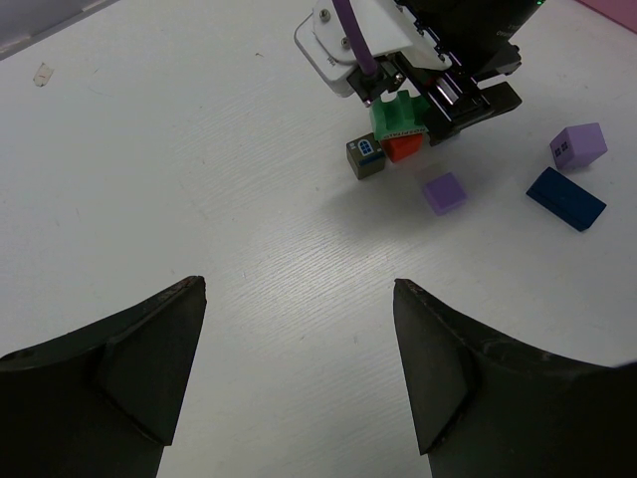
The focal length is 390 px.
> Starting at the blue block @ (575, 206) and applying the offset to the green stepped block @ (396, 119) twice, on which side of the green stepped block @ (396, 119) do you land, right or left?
left
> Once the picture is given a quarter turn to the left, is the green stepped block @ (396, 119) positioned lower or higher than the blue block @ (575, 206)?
lower
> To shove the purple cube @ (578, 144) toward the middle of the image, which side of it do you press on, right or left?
right
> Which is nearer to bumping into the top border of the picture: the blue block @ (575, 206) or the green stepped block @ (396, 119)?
the green stepped block
